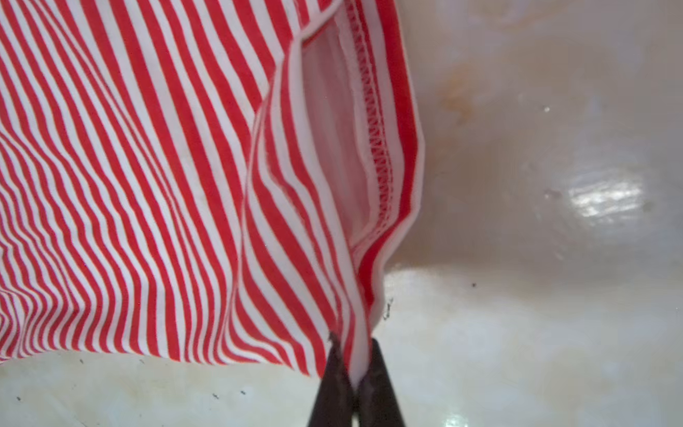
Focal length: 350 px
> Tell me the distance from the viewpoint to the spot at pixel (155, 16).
110mm.
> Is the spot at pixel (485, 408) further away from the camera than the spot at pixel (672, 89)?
Yes.
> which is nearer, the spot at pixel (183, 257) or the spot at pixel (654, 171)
The spot at pixel (654, 171).
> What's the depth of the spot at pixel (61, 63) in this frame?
131mm.
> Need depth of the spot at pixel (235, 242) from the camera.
137mm.
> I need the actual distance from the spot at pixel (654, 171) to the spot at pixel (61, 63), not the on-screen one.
195mm.
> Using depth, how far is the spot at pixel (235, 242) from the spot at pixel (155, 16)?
78mm.
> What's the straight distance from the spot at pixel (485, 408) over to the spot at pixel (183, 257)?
125mm.
